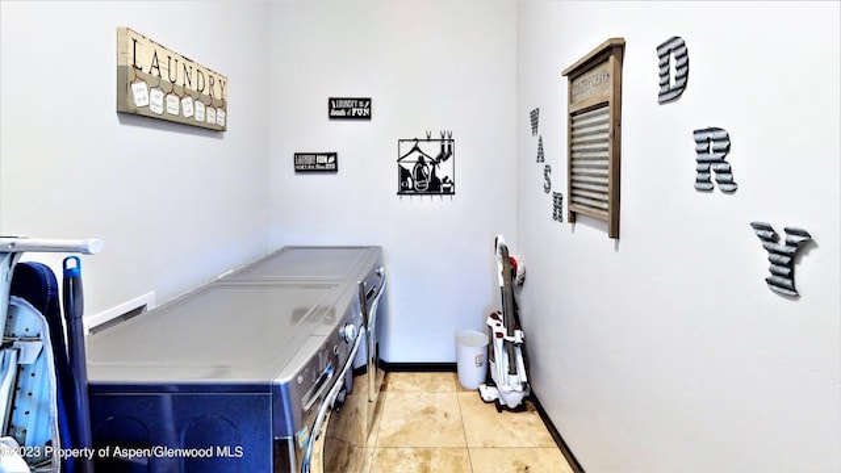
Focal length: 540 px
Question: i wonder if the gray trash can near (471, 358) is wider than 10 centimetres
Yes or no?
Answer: yes

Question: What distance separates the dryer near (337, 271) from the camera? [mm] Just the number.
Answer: 3422

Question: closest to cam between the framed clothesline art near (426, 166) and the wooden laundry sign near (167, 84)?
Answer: wooden laundry sign

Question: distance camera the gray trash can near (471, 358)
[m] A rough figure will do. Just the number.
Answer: 4.43

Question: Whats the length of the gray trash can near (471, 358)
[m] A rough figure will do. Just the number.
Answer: 0.48

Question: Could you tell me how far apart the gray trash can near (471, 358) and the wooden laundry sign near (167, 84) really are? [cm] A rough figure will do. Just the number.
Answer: 296

